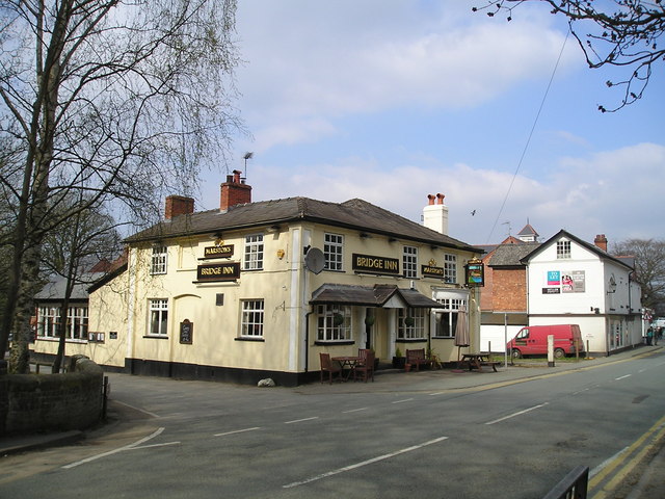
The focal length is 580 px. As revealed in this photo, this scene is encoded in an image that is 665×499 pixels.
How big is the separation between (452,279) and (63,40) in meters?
21.2

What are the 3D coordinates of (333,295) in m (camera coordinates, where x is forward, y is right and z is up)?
(20.59, 0.02, -1.64)

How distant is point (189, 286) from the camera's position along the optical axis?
2430 centimetres

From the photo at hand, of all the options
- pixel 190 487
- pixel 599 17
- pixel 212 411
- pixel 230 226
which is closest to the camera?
pixel 599 17

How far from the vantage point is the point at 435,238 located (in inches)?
1077

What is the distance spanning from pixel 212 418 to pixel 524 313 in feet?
121

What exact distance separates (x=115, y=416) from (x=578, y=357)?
2929 cm

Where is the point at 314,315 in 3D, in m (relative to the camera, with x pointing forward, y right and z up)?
(20.75, -0.65, -2.35)

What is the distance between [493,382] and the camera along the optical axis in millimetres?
20719

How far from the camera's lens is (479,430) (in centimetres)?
1062

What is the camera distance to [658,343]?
66000 mm

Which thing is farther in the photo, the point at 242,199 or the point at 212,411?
the point at 242,199

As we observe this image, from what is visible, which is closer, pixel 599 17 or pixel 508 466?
pixel 599 17

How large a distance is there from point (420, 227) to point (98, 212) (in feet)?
62.5

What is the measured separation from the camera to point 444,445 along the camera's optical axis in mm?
9328

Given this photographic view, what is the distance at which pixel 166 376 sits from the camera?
2462 cm

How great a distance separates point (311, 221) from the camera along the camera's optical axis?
20.7 meters

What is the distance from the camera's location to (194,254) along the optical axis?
24.4 meters

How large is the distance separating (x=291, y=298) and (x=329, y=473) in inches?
506

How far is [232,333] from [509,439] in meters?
14.1

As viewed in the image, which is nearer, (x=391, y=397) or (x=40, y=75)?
(x=40, y=75)

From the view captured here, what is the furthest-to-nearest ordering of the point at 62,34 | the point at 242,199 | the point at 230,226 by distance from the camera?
the point at 242,199 → the point at 230,226 → the point at 62,34

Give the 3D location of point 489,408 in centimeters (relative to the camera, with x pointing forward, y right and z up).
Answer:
(1364, 369, -372)
